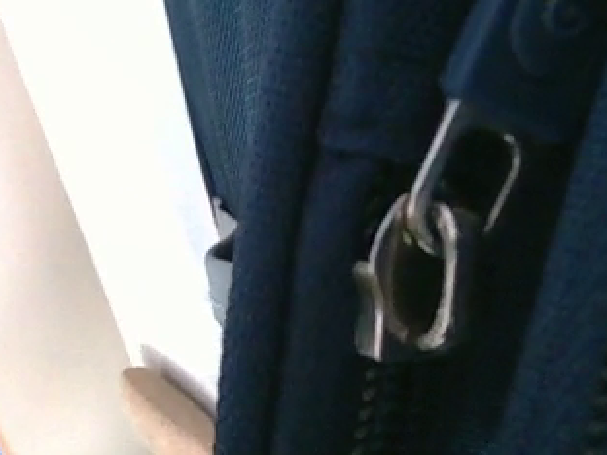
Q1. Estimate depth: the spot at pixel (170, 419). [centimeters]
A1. 56.6

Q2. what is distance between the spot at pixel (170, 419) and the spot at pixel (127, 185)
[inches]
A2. 6.9

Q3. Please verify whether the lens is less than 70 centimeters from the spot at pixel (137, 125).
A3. Yep

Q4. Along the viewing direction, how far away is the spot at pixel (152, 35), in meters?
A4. 0.430

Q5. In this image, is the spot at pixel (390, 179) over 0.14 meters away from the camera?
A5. Nope

